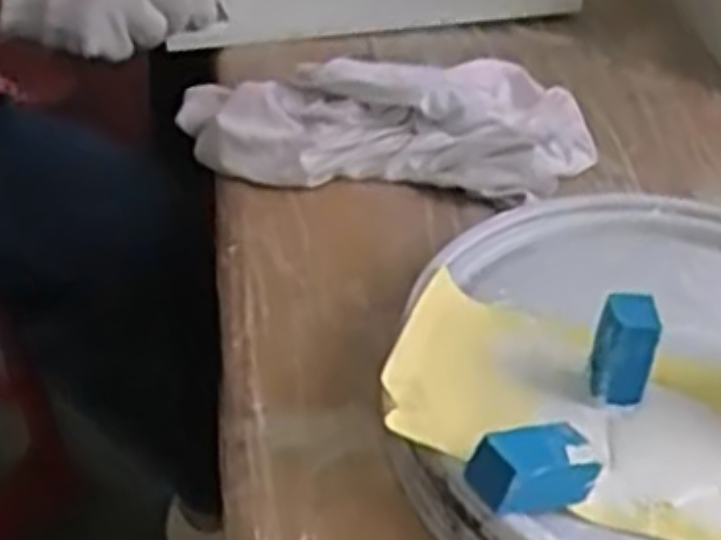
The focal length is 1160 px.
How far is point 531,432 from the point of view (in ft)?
1.588

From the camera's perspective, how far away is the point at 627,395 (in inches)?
21.10

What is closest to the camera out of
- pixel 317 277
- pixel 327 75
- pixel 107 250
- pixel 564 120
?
pixel 317 277

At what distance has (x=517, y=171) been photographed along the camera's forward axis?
68.1 centimetres

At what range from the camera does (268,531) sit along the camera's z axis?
0.506 m

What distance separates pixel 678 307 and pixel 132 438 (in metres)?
0.732

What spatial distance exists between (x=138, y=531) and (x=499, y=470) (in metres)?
0.920

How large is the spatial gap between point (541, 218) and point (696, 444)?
0.561 ft

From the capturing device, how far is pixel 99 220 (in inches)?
36.99

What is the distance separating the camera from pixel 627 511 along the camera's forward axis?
49.5 cm

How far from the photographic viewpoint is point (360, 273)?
628 millimetres

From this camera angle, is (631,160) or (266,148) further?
(631,160)

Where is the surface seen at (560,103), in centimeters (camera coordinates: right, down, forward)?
(13.5, -11.2, 77.5)

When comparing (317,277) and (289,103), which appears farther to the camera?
(289,103)

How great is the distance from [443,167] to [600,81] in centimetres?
20.6

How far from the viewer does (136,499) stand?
129.7 centimetres

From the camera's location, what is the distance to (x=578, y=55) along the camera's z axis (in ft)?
2.908

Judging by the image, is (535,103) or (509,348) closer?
(509,348)

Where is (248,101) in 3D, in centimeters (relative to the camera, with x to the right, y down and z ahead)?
(-6.8, -10.3, 71.2)

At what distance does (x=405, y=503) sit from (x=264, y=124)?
28.3 cm

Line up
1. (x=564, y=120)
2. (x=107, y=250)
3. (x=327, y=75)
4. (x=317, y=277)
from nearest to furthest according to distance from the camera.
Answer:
(x=317, y=277), (x=327, y=75), (x=564, y=120), (x=107, y=250)

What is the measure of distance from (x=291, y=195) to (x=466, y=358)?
0.191 meters

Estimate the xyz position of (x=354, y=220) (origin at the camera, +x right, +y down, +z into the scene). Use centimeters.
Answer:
(-0.3, -2.9, 67.5)
